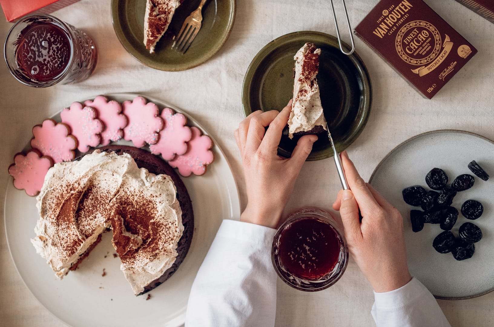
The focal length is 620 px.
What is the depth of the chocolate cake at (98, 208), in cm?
73.8
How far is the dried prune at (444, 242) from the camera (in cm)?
75.8
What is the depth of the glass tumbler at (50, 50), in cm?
75.5
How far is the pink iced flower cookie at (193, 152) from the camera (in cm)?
77.7
